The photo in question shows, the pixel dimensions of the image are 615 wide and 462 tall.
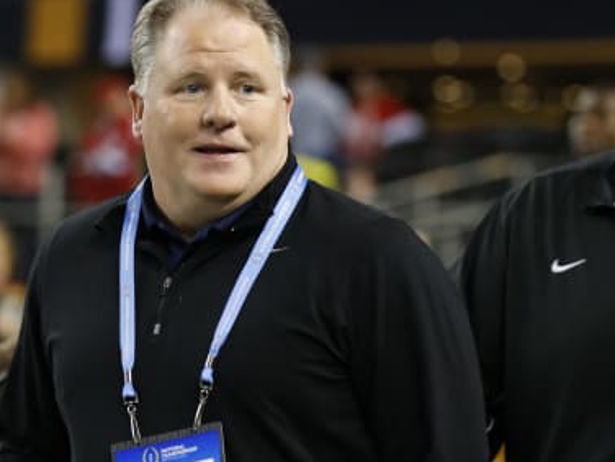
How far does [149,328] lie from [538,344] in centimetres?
88

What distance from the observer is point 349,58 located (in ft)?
67.5

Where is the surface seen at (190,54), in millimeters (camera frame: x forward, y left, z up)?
(3223, 192, 288)

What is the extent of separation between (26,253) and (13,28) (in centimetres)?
731

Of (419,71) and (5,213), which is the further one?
(419,71)

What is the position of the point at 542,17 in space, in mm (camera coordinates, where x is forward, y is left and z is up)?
(17998, -2163, 1968)

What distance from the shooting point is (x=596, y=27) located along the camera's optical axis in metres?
17.7

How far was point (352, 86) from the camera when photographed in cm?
2137

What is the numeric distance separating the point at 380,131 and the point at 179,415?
475 inches

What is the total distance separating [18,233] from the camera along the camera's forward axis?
14643 mm

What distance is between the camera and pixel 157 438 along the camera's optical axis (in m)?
3.17

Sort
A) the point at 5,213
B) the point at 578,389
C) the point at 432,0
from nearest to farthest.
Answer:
the point at 578,389, the point at 5,213, the point at 432,0

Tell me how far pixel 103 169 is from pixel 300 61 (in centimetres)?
535

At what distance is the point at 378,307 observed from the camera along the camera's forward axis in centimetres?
314

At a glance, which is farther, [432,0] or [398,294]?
[432,0]

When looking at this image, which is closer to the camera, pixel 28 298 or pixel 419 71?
pixel 28 298

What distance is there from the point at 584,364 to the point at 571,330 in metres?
0.07

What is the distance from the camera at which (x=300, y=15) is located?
19.1 m

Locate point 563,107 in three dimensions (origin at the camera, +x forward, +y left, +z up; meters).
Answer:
(22.12, -2.90, 1.40)

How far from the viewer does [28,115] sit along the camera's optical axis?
15.1 metres

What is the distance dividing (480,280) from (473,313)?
2.6 inches

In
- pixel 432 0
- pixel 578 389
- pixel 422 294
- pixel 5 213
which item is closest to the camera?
pixel 422 294

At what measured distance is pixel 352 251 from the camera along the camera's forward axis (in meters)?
3.18
